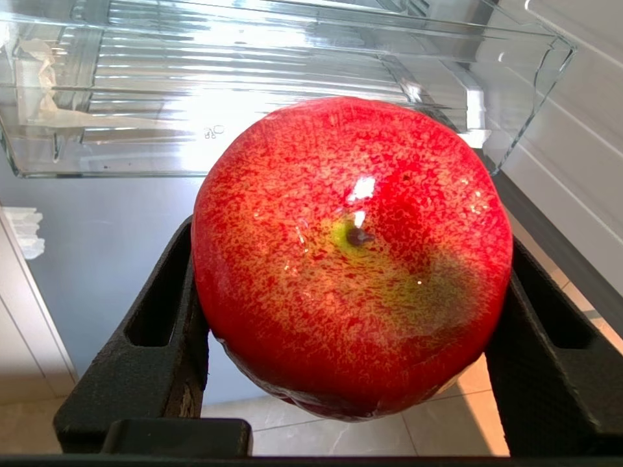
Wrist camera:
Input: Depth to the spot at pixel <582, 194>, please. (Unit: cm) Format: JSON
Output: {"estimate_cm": 40.2}
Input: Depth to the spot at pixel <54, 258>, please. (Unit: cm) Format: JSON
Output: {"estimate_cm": 57.0}
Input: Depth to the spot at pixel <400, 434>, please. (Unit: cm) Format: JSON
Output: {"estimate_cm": 107.2}
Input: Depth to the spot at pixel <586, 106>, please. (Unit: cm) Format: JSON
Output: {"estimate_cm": 37.4}
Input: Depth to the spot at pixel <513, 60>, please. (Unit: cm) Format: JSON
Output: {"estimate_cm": 41.6}
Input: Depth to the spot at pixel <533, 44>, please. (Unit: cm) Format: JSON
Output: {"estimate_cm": 39.4}
